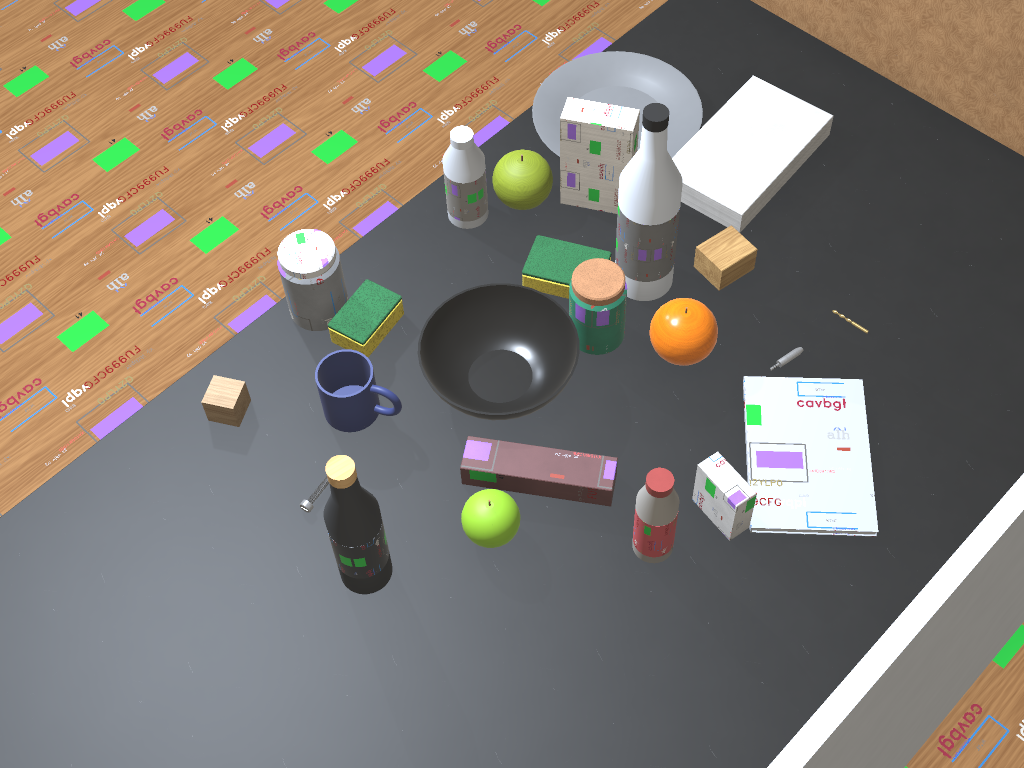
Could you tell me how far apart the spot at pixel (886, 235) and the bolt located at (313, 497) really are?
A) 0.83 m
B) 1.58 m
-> A
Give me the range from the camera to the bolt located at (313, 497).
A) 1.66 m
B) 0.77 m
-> A
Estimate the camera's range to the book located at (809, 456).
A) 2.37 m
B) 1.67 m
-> B
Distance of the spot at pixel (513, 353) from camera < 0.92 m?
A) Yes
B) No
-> B
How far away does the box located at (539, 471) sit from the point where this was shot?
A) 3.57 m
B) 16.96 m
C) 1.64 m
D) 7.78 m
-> C
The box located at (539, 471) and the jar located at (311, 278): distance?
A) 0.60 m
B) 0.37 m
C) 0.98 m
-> B
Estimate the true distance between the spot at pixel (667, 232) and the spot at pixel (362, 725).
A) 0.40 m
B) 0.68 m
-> B
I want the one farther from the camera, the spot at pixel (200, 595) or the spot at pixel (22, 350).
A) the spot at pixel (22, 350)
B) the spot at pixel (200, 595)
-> A
